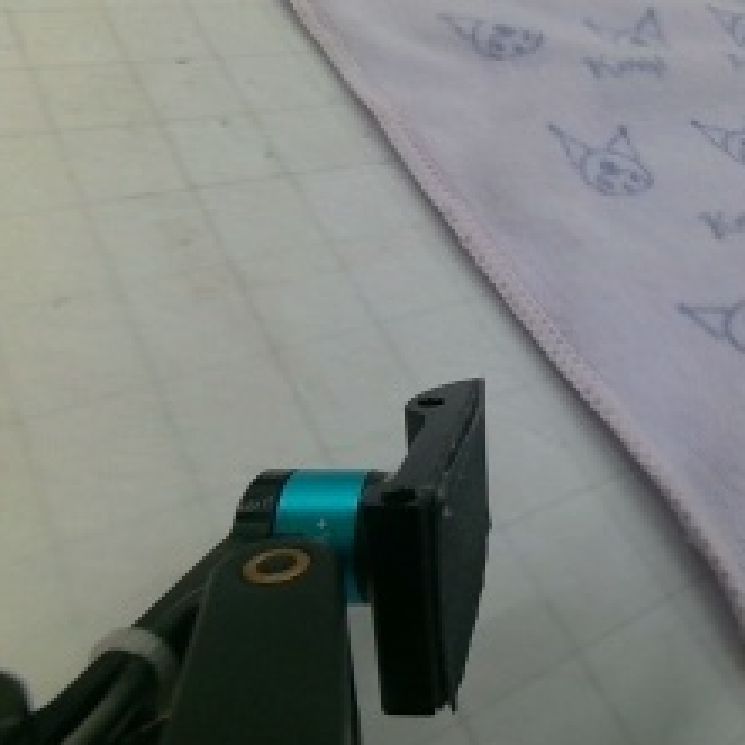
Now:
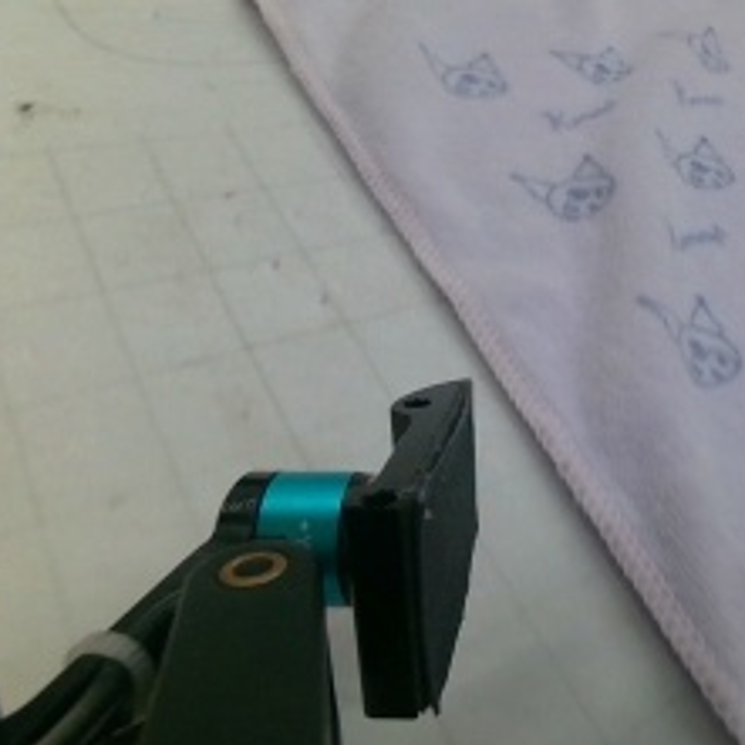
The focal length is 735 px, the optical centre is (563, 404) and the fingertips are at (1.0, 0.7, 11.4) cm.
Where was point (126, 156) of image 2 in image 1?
[83, 21]
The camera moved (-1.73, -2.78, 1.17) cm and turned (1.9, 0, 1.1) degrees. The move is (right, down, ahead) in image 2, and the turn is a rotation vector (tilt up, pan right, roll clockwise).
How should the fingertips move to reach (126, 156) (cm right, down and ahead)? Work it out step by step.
In image 1: (83, 21)
Lens distortion: small
Without the rotation = (83, 21) rotated by (-1.9, 0, -1.1) degrees = (84, 61)
Parallax in y = 61 − 156 = -95 px
Pixels from centre = 61 − 404 = -343 px
Depth = (focal length × move down − pixels from centre × move ahead) ÷ parallax = (735 × (-2.78) − (-343) × 1.17) ÷ (-95) = (-2043.3 − (-401.31)) ÷ (-95) = -1641.99 ÷ (-95) = 17.3 cm
Right of the camera = (x − centre x) × depth ÷ focal length = (126 − 563) × 17.3 ÷ 735 = -10.3 cm
Down from the camera = (y − centre y) × depth ÷ focal length = (156 − 404) × 17.3 ÷ 735 = -5.8 cm
Offset = (right, down, depth) − fingertips = (-10.3, -5.8, 17.3) − (1.0, 0.7, 11.4) = (-11.3, -6.5, 5.9) cm
If I closed now, would that point be between the fingertips? no
